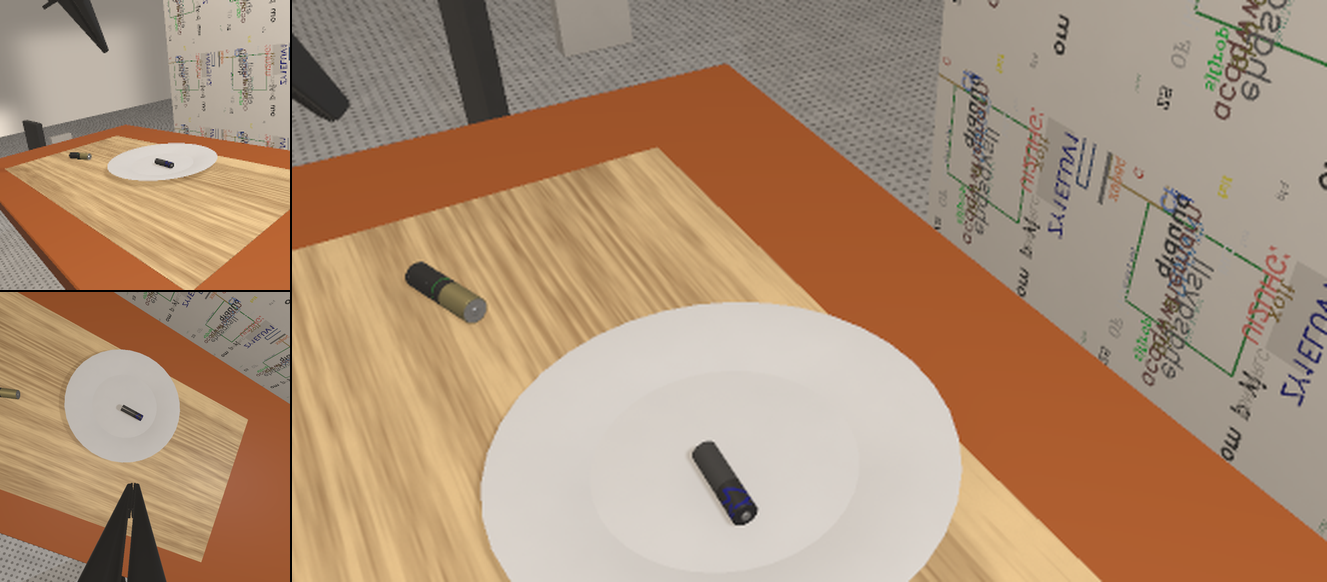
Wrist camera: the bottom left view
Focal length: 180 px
Depth of the surface at [229, 353] from the viewer? Reply in plain English. Answer: It's roughly 78.5 cm from the lens.
Give the depth of the plate near [106, 400] relative to the camera. Reply in plain English. Answer: It's 38.8 cm away.
Which one is closer to the lens, the surface at [195, 536] or the surface at [10, 409], in this image? Reply in plain English. Answer: The surface at [10, 409] is closer.
What is the distance between the camera and the surface at [274, 526]? Reply in plain English. Answer: I'd estimate 46.1 cm.
Any idea how far the plate near [106, 400] is from the surface at [10, 409]? Reply in plain English. Answer: Around 18.4 cm, point to point.
